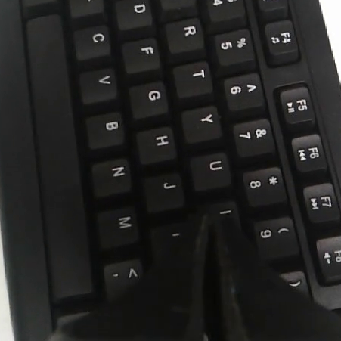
- L/R of the keyboard at (139, 104) w.r.t. gripper: Left
- forward distance from the fingertips along the gripper's axis to the keyboard at (139, 104): 47 mm
- required vertical gripper shift to the keyboard at (139, 104), wrist frame: Up 41 mm
